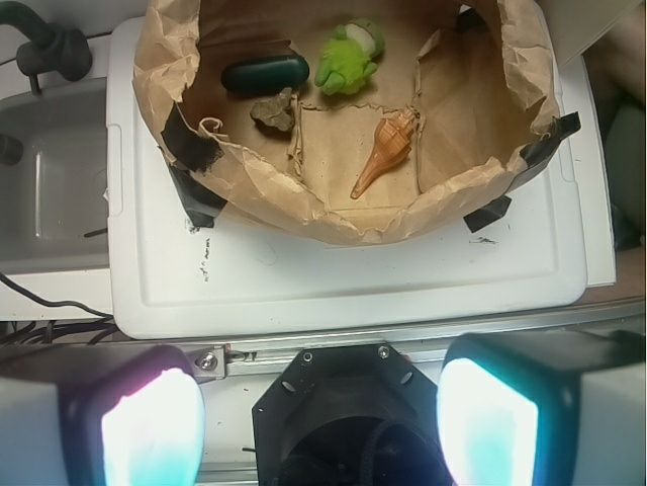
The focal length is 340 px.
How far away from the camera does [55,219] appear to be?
0.31 metres

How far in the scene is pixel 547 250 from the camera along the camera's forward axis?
27.8 centimetres

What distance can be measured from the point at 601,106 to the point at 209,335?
42.1cm

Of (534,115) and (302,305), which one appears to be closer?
(534,115)

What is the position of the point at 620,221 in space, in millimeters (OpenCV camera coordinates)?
(288, -25, 280)

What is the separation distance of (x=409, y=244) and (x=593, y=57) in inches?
10.38

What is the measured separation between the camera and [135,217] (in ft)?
0.94

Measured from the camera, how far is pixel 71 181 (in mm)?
310

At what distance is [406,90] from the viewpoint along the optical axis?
28.7 cm

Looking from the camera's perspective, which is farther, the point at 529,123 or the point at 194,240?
the point at 194,240

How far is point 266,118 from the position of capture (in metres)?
0.26

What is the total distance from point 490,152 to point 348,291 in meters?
0.17

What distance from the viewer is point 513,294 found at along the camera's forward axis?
275 mm

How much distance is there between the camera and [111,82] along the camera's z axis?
29.4 cm

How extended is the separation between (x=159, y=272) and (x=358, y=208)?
0.18 meters

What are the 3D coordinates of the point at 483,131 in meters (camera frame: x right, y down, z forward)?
(0.152, -0.101, 0.280)

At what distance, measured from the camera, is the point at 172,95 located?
0.17 meters

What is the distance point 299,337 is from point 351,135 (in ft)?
0.58

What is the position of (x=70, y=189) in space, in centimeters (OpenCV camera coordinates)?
(-23.0, -5.6, 31.0)

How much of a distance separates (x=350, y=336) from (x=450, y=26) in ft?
0.94

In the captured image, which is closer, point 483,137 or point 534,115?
point 534,115
